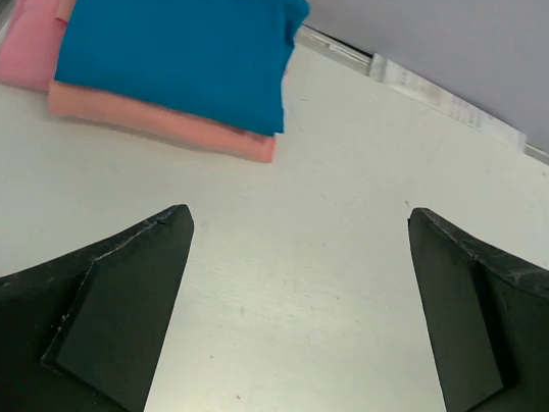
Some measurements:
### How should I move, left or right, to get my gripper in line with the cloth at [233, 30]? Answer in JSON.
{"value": "left"}

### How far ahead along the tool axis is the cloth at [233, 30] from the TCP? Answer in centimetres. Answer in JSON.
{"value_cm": 31.3}

